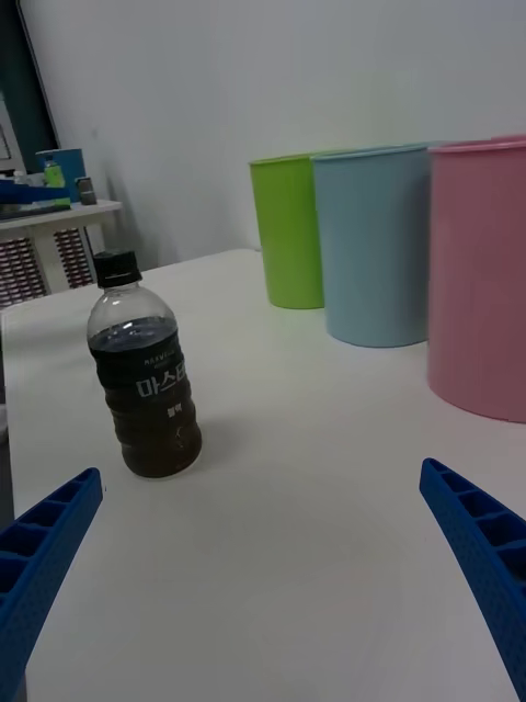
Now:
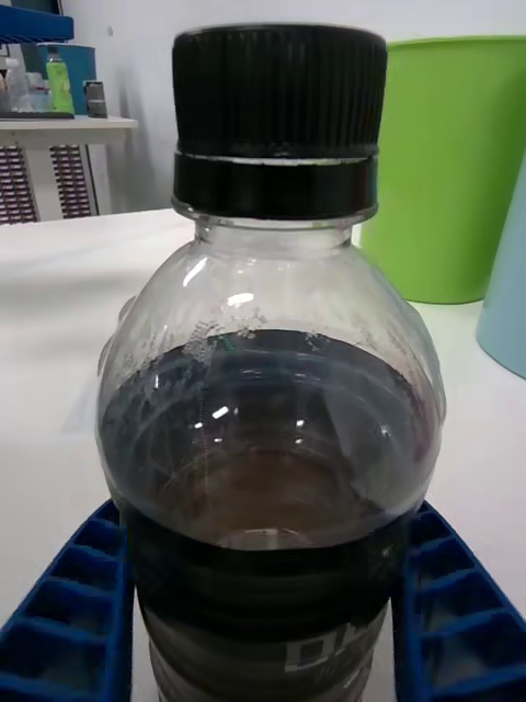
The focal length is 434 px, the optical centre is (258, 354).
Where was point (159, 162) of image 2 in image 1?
[145, 232]
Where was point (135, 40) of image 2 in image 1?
[115, 139]
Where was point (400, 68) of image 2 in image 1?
[256, 176]
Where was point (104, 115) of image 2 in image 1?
[94, 202]
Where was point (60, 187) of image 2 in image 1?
[63, 262]
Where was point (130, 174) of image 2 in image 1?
[122, 244]
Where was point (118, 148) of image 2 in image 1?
[110, 224]
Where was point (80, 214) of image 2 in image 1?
[83, 283]
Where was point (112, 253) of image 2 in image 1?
hidden
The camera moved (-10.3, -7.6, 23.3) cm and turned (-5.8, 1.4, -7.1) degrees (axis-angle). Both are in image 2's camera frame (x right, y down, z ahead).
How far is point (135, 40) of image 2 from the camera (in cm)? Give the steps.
In image 1: (115, 139)
Lens distortion: too large to triangulate
Estimated depth ≈ 156.8 cm
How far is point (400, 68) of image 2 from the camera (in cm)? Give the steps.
In image 1: (256, 176)
Lens distortion: small
Corrected for the turn = (256, 176) rotated by (5.8, -1.4, 7.1) degrees = (271, 123)
Disparity in x = 271 − 400 = -129 px
Pixels from centre = 271 − 258 = 13 px
Depth = (focal length × move right − pixels from centre × move ahead) / disparity = (434 × (-10.3) − 13 × 23.3) / (-129) = (-4470.2 − 302.9) / (-129) = -4773.1 / (-129) = 37.0 cm
